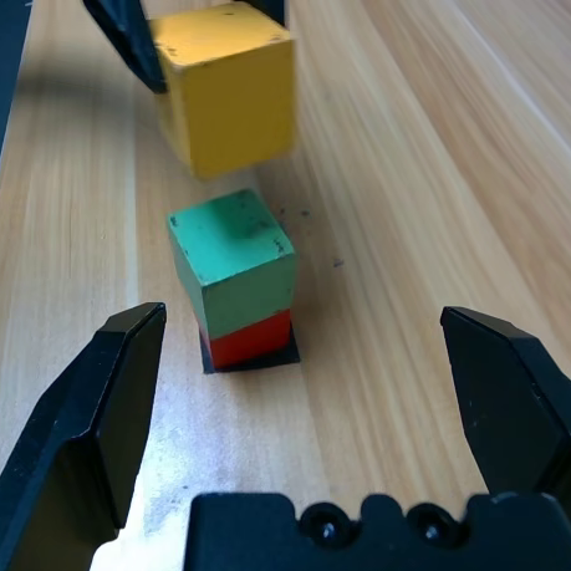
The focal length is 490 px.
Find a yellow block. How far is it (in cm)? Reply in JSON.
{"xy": [227, 56], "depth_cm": 14.9}
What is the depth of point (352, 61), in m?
0.404
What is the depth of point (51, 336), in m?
0.249
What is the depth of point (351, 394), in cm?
23.1
